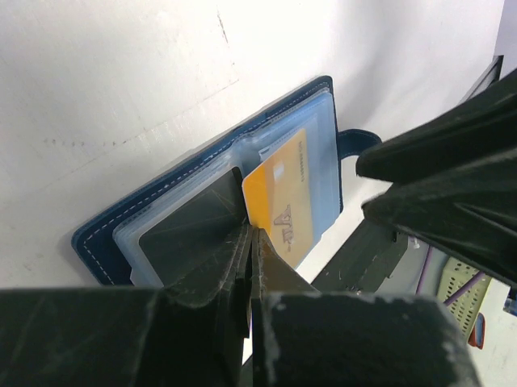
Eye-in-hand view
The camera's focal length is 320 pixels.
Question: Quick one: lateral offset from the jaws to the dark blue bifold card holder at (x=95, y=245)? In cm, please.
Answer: 5.5 centimeters left

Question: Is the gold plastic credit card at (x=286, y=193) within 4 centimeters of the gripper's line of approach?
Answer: yes

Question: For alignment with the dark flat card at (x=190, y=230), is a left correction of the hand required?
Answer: yes

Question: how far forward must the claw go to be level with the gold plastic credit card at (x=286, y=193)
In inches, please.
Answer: roughly 1.0 inches

